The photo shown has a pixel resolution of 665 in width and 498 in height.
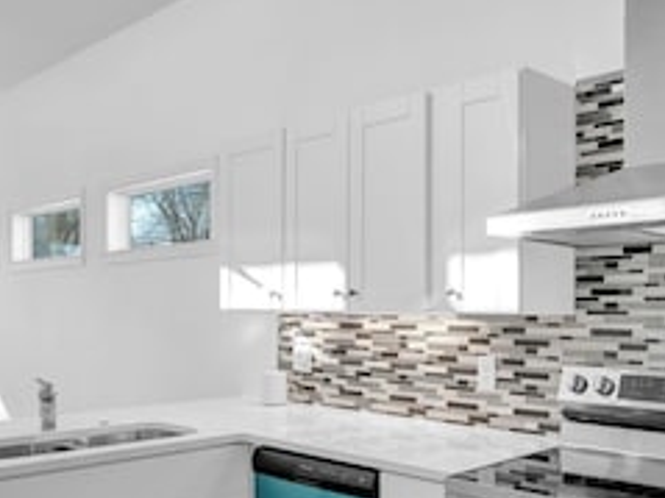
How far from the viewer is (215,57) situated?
15.1 feet

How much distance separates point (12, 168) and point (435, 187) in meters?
5.01

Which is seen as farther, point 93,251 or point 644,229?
point 93,251

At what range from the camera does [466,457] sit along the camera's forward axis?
96.5 inches

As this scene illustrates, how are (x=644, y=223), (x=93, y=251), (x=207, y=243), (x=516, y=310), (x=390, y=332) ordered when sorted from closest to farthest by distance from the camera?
(x=644, y=223) → (x=516, y=310) → (x=390, y=332) → (x=207, y=243) → (x=93, y=251)

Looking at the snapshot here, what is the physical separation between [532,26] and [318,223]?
1.10 meters

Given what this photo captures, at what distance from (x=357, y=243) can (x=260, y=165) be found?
2.44 ft

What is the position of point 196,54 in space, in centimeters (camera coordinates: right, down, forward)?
(-73, -107, 477)

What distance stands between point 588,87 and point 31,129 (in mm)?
4952

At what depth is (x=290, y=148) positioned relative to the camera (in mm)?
3429

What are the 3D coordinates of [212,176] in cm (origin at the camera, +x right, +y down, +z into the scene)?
(-59, -36, 433)

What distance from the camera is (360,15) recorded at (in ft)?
12.3

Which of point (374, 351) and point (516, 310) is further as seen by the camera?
point (374, 351)

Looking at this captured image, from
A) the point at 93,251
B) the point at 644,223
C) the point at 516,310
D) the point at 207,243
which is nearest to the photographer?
the point at 644,223

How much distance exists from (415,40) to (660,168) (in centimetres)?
154

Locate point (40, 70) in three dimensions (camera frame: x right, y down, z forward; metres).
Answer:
(-2.12, -1.29, 6.45)

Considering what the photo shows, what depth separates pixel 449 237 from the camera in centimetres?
273

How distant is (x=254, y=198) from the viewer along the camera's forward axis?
363 centimetres

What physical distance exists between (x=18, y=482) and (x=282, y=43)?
250 cm

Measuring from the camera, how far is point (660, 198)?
1.98 m

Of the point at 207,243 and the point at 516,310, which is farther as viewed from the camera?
the point at 207,243

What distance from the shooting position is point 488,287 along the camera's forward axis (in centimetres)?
259

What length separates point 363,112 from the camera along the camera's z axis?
3066 mm
